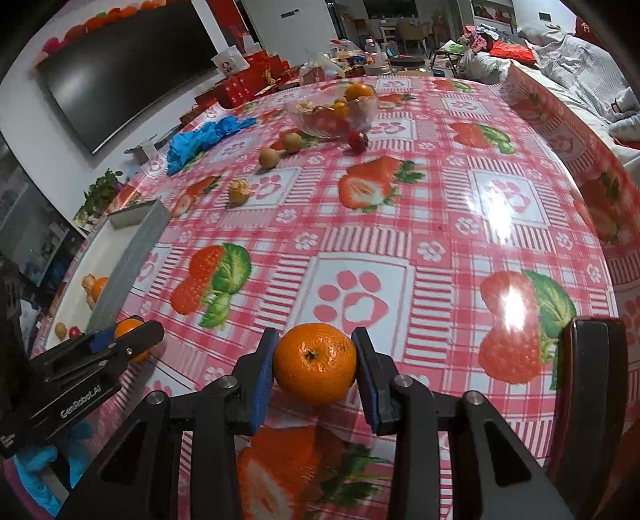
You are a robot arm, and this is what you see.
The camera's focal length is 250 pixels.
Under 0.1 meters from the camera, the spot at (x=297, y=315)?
no
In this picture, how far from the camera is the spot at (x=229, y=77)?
1.673 meters
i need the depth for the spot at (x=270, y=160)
0.273 meters
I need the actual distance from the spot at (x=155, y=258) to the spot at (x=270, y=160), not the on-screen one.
0.188 meters
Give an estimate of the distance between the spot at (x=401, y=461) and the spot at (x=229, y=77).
2.635 meters
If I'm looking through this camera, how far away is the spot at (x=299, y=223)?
0.212 meters
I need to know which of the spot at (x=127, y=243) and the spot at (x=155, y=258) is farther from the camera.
the spot at (x=127, y=243)
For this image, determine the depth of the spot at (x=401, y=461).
0.044 meters
